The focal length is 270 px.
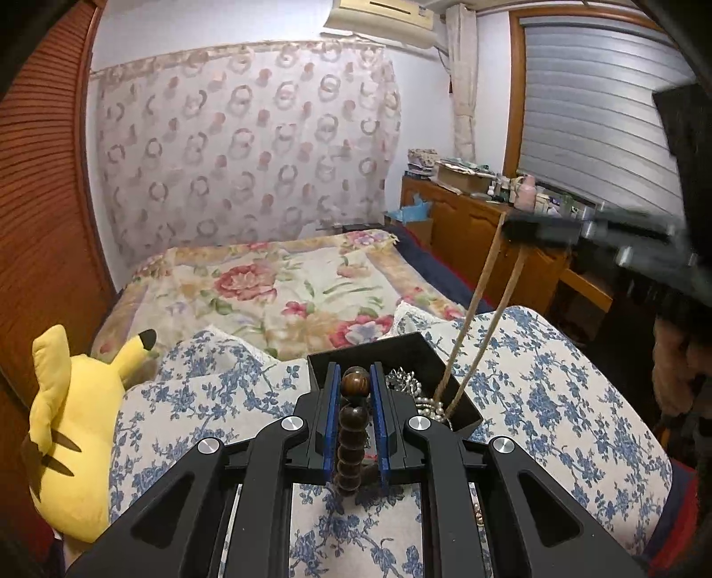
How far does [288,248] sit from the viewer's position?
1.297 meters

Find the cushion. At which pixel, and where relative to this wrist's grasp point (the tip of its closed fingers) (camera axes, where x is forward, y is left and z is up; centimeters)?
[556, 378], offset (18.0, -29.2, -7.6)

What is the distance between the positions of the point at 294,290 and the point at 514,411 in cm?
85.5

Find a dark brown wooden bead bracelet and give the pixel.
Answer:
[353, 427]

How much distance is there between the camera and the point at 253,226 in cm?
190.0

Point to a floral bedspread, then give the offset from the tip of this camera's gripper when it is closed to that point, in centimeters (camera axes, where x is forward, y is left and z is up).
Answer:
(276, 289), offset (86.3, 29.6, 8.3)

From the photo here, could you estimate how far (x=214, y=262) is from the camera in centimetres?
114.3

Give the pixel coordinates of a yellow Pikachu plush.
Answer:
[75, 427]

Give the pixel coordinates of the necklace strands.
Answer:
(469,317)

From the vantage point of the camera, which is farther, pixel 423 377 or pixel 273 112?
pixel 273 112

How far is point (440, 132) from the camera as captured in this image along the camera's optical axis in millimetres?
1992

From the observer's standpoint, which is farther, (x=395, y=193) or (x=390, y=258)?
(x=395, y=193)

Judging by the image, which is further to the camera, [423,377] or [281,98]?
[281,98]

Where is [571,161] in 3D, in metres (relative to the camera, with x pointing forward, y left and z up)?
(1.165, -1.376, 0.902)

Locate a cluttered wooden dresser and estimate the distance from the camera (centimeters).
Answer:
[481, 213], 149.7 centimeters

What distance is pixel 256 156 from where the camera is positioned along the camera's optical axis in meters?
1.634

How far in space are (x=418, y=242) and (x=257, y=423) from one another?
132.0 centimetres

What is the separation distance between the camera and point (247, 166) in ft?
5.397

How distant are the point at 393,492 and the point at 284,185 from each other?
2.002 m

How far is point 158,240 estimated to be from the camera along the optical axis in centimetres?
161.3

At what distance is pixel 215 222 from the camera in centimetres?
175.3

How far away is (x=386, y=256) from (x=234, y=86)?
157.0 centimetres

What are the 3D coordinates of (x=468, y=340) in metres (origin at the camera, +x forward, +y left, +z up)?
(0.375, -0.165, -0.056)
